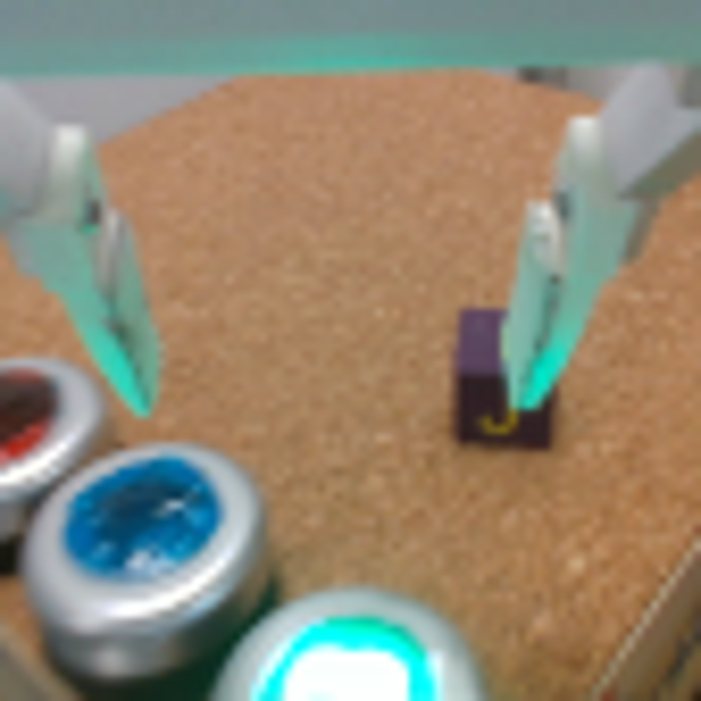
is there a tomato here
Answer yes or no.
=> No
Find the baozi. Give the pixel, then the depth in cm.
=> Not in the image
If I drew a straight line from the green button at (379, 655) to the point at (463, 104), how long would it be in cm? No need to be exact.
=> 39
